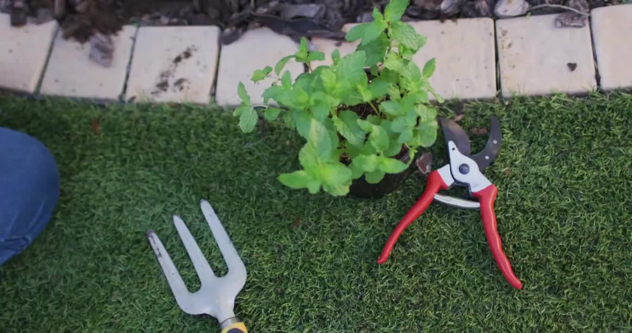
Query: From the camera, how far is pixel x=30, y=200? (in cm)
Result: 82.4
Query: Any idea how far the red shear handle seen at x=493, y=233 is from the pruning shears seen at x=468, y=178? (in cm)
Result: 7.0
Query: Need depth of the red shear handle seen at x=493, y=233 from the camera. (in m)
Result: 0.786
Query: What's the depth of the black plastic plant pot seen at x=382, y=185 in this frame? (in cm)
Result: 79.4
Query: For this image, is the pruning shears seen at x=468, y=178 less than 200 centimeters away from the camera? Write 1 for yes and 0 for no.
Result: 1
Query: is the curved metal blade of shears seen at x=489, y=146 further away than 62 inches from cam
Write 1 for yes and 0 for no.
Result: 0
